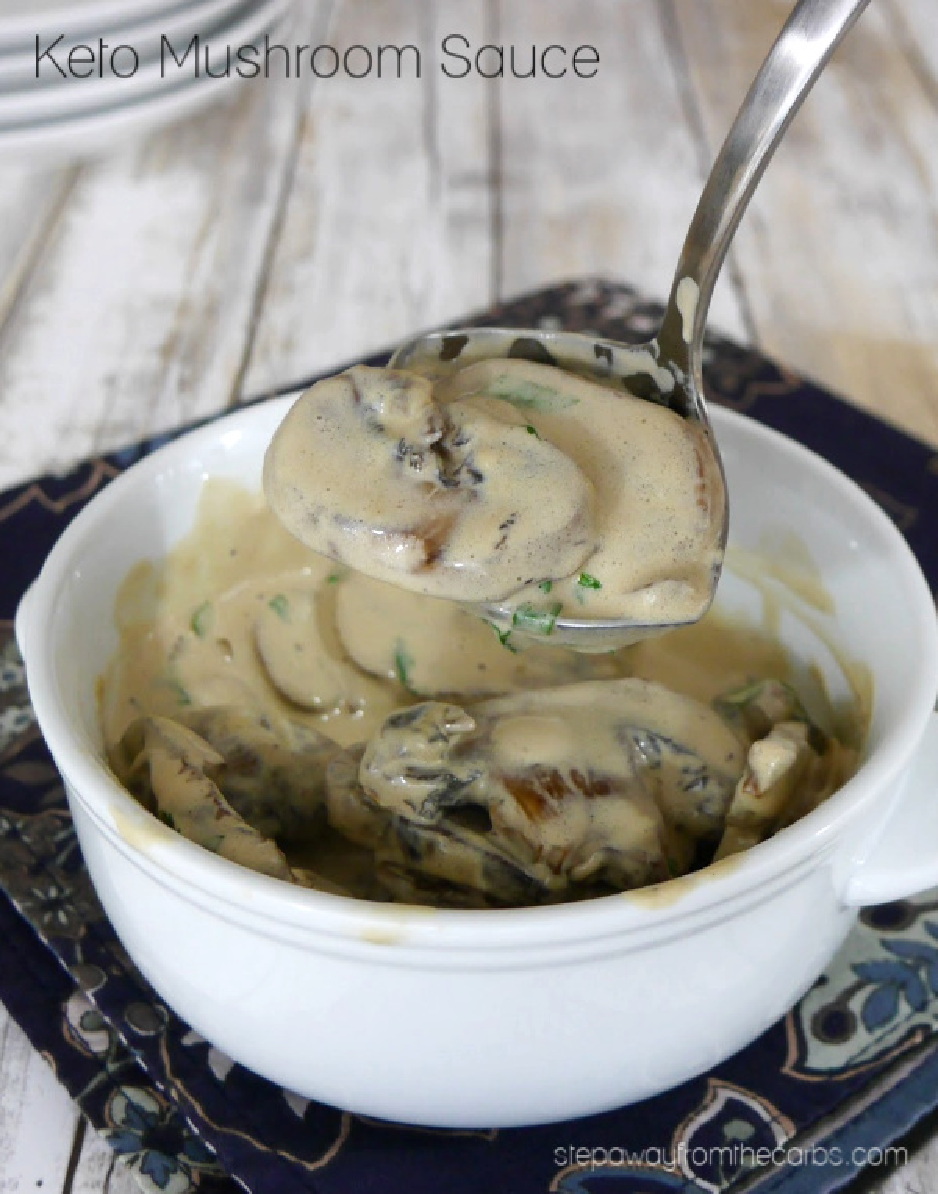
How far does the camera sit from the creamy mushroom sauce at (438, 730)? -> 10.8 inches
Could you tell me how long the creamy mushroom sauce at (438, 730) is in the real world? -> 4.1 inches
